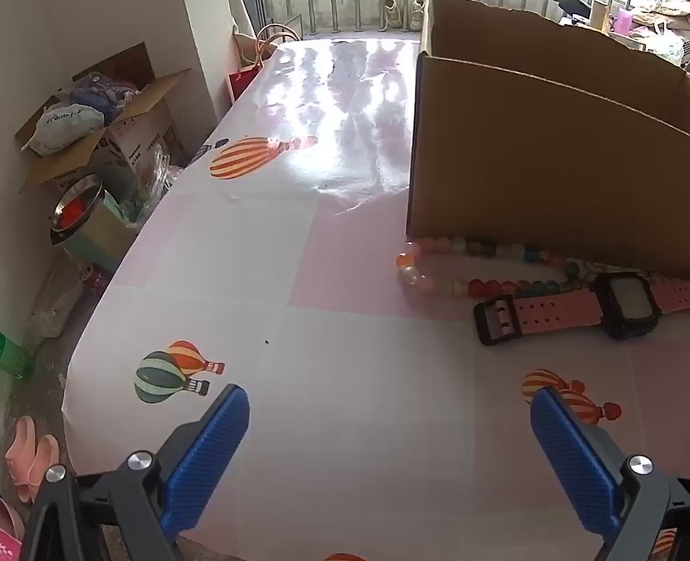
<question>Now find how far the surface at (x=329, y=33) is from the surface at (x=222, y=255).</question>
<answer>2.187 m</answer>
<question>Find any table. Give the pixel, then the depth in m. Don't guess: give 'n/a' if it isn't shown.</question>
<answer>(x=329, y=451), 0.135 m</answer>
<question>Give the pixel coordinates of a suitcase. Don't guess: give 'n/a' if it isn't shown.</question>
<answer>n/a</answer>
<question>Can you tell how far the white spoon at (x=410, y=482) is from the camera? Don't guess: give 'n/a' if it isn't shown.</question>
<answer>n/a</answer>
